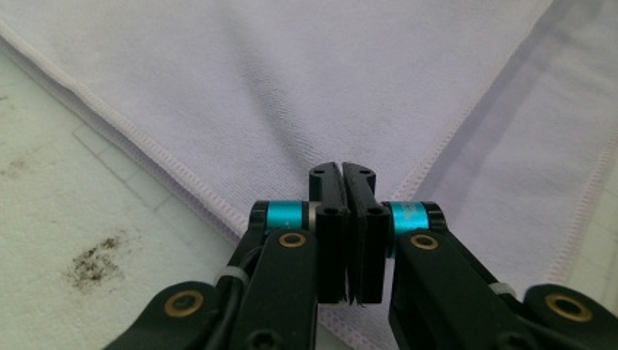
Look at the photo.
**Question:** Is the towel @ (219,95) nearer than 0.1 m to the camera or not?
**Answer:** nope

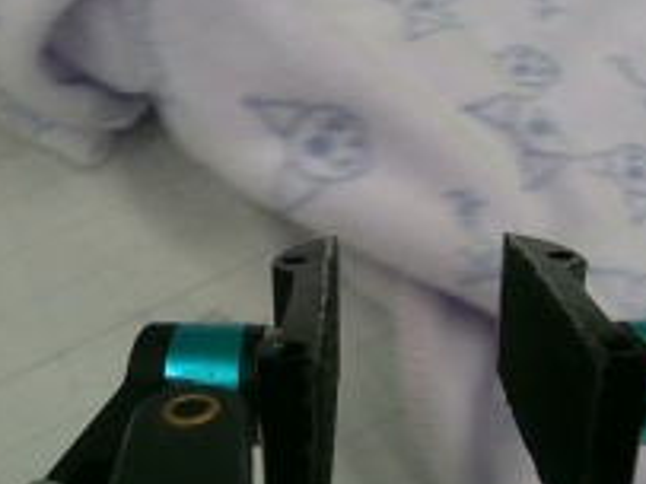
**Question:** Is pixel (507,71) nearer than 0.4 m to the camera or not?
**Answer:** yep

